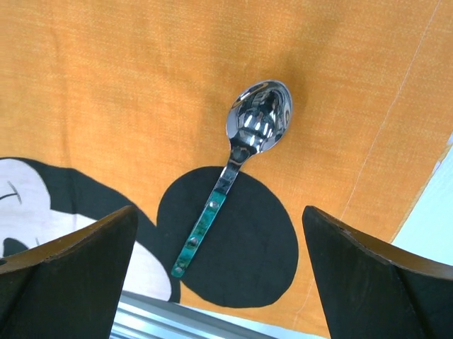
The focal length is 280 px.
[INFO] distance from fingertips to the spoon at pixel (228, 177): 72mm
